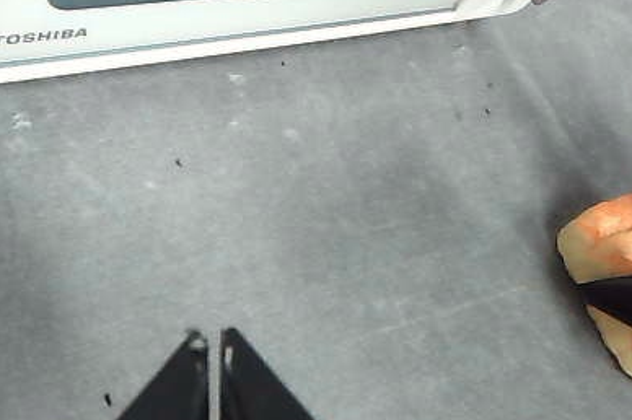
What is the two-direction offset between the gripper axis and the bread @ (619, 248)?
21.7 centimeters right, then 10.5 centimeters down

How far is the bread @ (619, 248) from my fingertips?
about 34.4 centimeters

